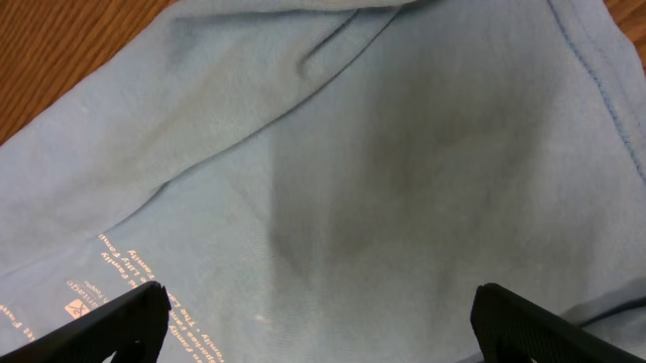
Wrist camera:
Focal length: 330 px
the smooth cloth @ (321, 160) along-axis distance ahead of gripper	0.074 meters.
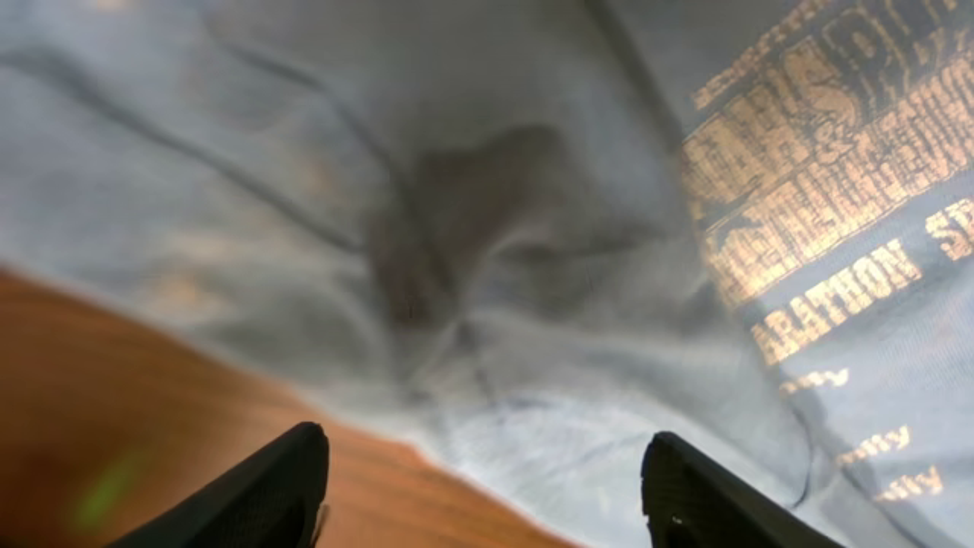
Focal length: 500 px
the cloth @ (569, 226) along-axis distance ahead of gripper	0.047 meters.
